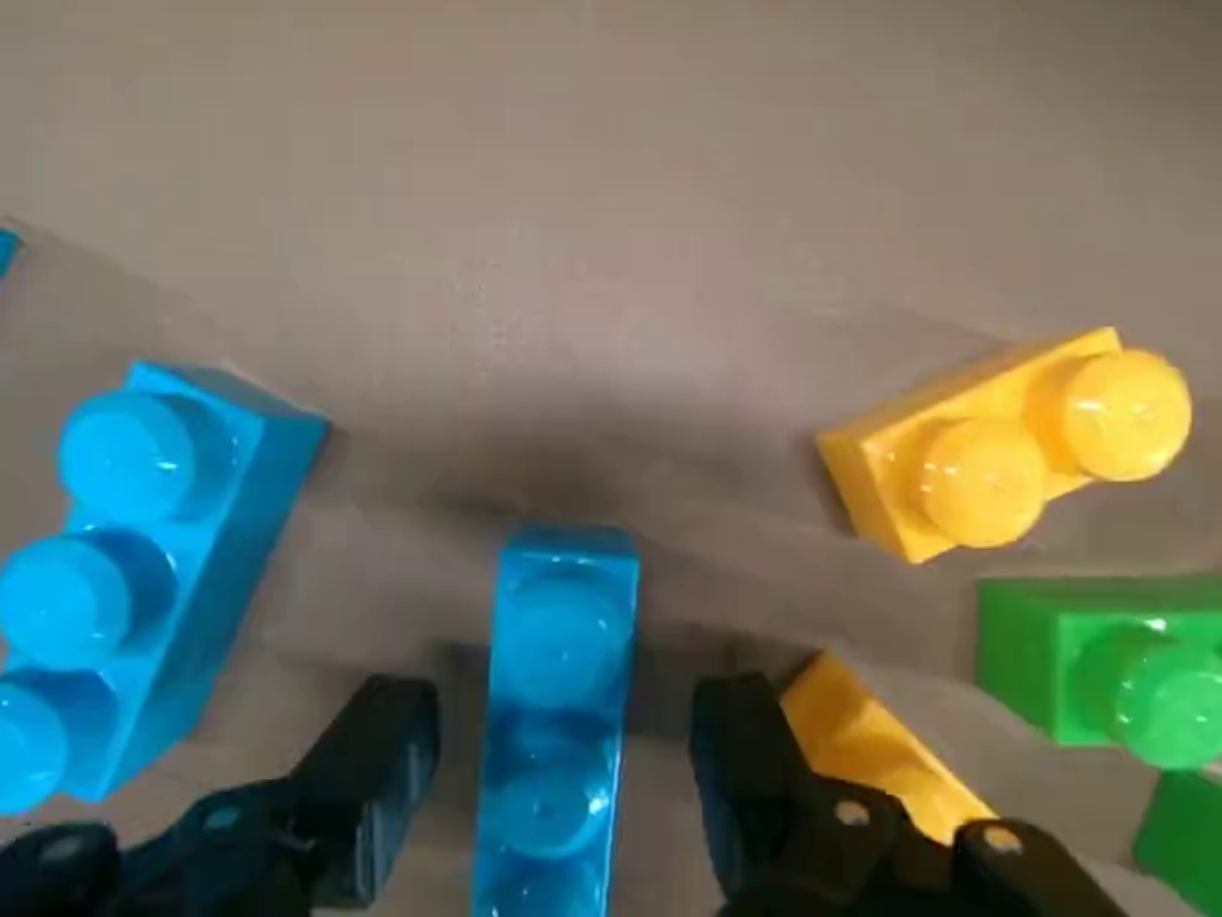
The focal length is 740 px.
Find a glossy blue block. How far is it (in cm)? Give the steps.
Pixel: (560, 736)
Opposite edges: (485, 718), (622, 729)
Span in pixels = √((622 − 485)² + (729 − 718)²) = 137 px
Real span ≈ 2.7 cm
Distance from the camera = focal length × real span / span in pixels = 740 × 2.7 / 137 = 14.6 cm
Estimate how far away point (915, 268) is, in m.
0.20
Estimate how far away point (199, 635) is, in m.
0.17
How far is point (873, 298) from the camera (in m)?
0.20
